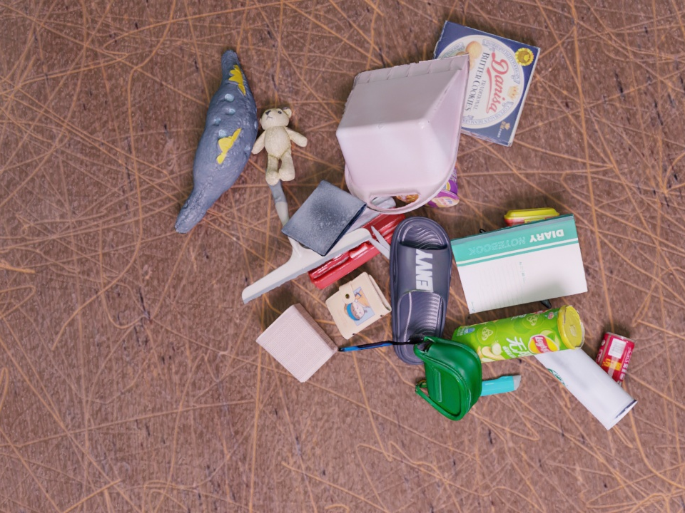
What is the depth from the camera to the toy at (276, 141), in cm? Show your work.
Edges: (272, 108), (272, 186)
Real span parallel to the image plane ≈ 14.0 cm
Span in the image = 186 − 108 = 78 px
Focal length ≈ 650 px
Distance from the camera = focal length × real span ÷ span in the image = 650 × 14.0 ÷ 78 = 116.7 cm
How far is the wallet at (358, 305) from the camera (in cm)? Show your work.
Edges: (333, 319), (380, 289)
Real span parallel to the image plane ≈ 10.0 cm
Span in the image = √((380 − 333)² + (319 − 289)²) = 56 px
Distance from the camera = focal length × real span ÷ span in the image = 650 × 10.0 ÷ 56 = 116.1 cm
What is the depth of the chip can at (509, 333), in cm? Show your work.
Edges: (452, 340), (579, 314)
Real span parallel to the image plane ≈ 21.5 cm
Span in the image = √((579 − 452)² + (340 − 314)²) = 130 px
Distance from the camera = focal length × real span ÷ span in the image = 650 × 21.5 ÷ 130 = 107.5 cm
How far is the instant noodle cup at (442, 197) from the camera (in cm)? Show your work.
Edges: (395, 198), (456, 168)
Real span parallel to the image plane ≈ 11.8 cm
Span in the image = √((456 − 395)² + (198 − 168)²) = 68 px
Distance from the camera = focal length × real span ÷ span in the image = 650 × 11.8 ÷ 68 = 112.8 cm
